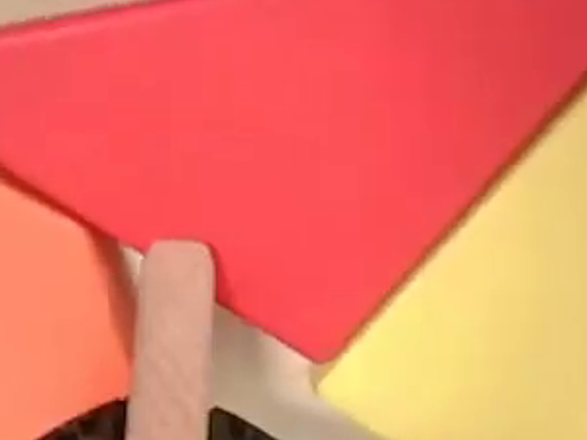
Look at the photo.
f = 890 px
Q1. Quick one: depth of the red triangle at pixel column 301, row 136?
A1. ~110 mm

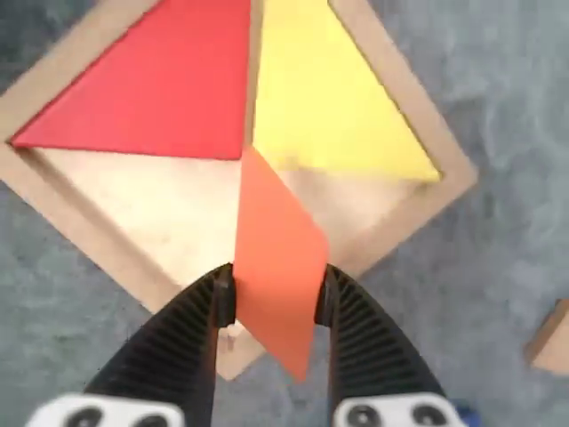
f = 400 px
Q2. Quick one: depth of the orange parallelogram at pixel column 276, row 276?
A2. ~121 mm

